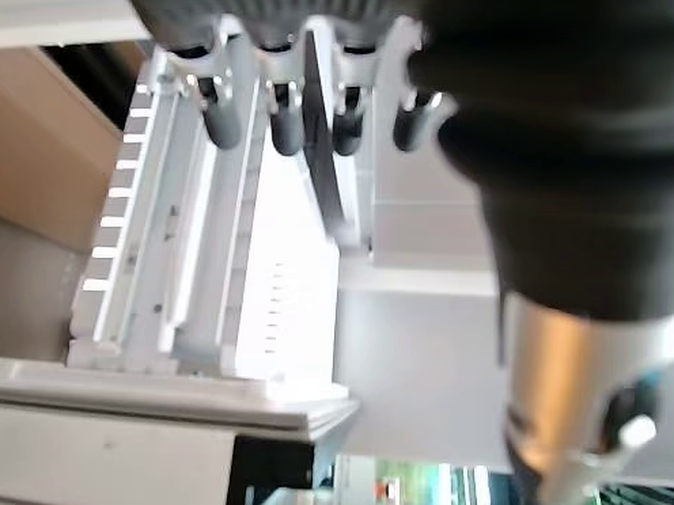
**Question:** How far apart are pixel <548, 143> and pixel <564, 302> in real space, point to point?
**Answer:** 1.1 in

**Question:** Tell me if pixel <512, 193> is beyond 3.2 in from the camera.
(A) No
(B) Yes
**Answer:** (A) No

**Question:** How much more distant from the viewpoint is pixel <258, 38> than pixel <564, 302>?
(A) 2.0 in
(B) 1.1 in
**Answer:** (A) 2.0 in

